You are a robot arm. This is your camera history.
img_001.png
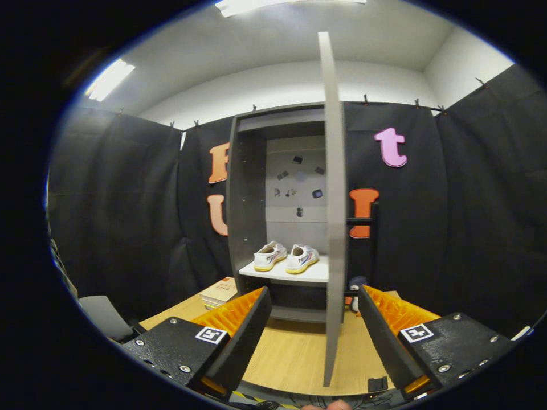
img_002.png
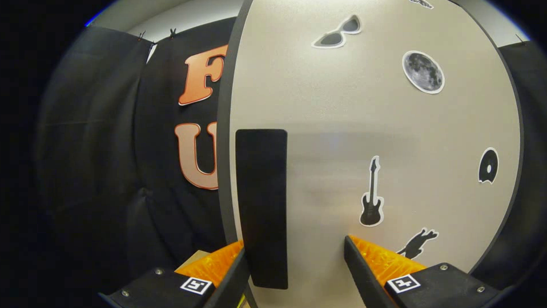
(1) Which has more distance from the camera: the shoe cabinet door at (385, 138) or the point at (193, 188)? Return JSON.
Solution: {"estimate": "point at (193, 188)"}
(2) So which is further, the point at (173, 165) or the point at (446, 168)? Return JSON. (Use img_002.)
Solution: {"estimate": "point at (173, 165)"}
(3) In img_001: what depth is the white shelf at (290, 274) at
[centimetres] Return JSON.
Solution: {"estimate_cm": 55.7}
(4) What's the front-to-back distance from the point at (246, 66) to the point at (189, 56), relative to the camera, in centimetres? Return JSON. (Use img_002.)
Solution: {"estimate_cm": 61.4}
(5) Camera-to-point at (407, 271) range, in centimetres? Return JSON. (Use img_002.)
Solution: {"estimate_cm": 6.4}
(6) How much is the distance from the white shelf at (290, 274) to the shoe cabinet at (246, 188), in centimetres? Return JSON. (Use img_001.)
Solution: {"estimate_cm": 38.9}
